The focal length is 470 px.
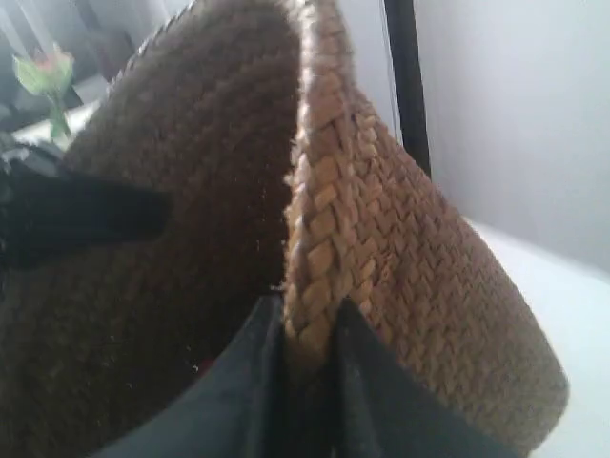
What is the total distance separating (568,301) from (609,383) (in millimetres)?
127

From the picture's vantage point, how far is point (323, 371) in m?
0.10

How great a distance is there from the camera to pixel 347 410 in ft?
0.24

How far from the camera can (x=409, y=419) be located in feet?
0.23

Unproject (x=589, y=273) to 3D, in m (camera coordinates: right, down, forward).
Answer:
(0.393, 0.086, 0.655)

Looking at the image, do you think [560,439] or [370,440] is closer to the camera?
[370,440]

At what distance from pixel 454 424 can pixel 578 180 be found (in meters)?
0.66

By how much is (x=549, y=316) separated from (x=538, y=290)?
0.05 meters

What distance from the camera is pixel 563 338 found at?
0.58 metres

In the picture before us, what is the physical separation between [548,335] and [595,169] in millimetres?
219

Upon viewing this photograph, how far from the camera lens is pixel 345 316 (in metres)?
0.10

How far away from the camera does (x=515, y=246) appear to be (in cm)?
74.0

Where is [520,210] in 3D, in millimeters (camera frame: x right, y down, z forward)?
(334, 0, 732)

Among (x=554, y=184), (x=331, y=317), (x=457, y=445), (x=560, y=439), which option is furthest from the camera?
(x=554, y=184)

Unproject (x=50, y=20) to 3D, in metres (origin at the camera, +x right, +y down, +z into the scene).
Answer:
(-1.359, -1.018, 2.542)

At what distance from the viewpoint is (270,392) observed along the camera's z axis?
0.08m

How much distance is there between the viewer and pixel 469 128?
0.74 m

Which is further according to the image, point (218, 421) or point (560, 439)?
point (560, 439)

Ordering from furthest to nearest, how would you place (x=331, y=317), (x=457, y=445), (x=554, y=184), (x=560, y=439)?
(x=554, y=184) → (x=560, y=439) → (x=331, y=317) → (x=457, y=445)

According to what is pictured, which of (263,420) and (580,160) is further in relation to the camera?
(580,160)

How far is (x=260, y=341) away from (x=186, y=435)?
0.03 m

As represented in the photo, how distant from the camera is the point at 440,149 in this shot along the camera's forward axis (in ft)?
2.65
